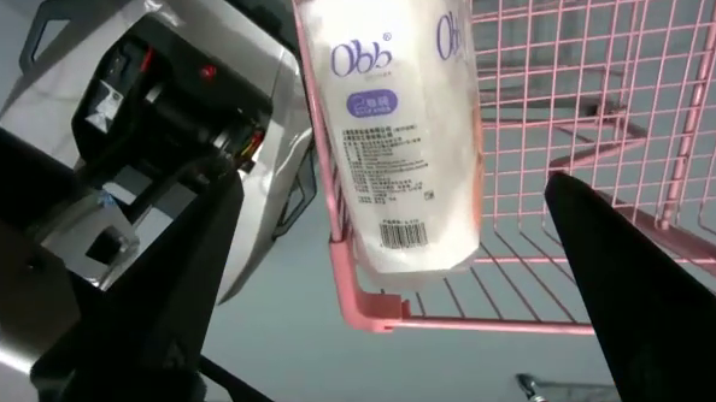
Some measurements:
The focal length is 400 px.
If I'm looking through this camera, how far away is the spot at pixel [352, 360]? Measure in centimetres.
127.0cm

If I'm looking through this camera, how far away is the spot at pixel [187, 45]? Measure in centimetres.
70.1cm

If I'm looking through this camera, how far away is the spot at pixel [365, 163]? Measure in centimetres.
20.6cm

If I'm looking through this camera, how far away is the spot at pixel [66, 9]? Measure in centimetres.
70.2cm

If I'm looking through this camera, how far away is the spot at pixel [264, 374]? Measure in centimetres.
131.8cm

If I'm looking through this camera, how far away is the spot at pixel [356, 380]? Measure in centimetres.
132.4cm

